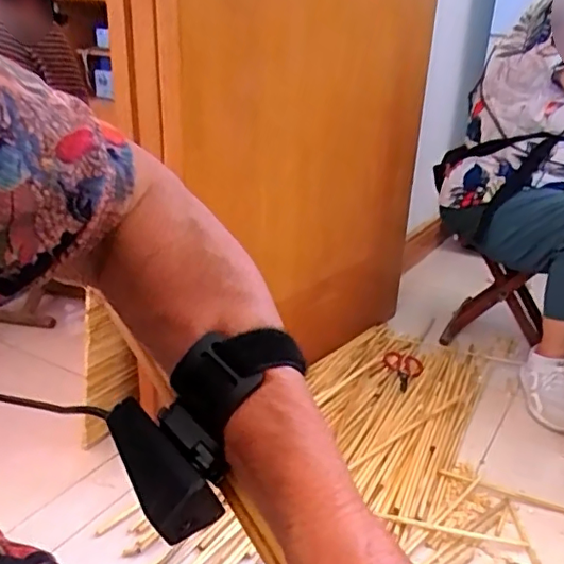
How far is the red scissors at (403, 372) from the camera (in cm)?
141.1
